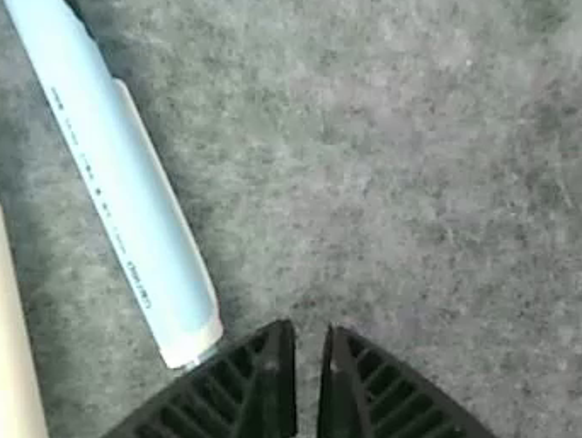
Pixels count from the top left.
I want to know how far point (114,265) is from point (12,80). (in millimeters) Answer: 35
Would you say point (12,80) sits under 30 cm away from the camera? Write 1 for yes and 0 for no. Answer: 1
